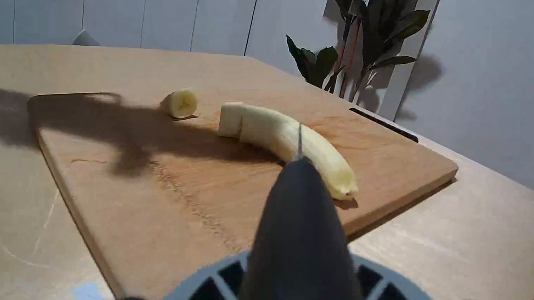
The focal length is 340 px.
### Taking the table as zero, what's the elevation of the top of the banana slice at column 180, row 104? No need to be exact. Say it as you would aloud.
Forty-one millimetres

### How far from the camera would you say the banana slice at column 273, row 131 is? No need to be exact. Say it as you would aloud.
Two hundred seventy-five millimetres

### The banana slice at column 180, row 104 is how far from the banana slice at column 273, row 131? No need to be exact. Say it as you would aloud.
Ninety-five millimetres

